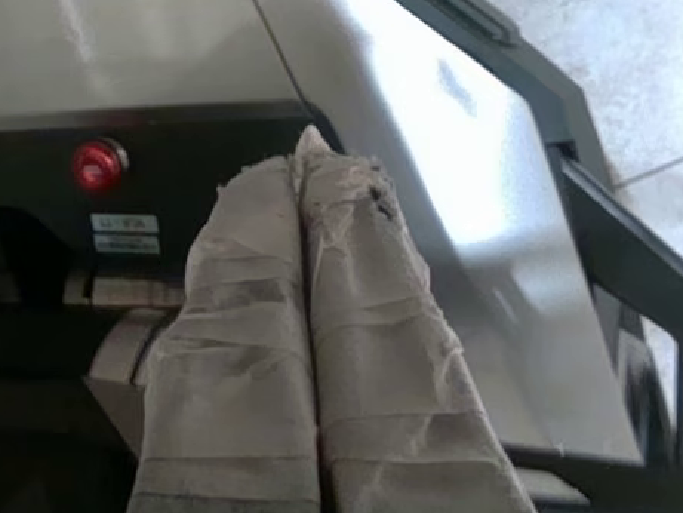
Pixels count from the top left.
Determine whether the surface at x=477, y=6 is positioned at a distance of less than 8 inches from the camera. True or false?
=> False.
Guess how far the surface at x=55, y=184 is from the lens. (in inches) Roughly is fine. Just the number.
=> 21
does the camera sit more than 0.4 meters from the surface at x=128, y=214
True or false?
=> True.
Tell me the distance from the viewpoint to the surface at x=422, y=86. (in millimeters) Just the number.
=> 445
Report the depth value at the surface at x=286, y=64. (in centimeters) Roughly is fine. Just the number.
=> 45
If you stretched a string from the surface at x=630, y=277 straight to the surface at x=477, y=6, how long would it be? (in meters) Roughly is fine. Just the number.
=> 0.15
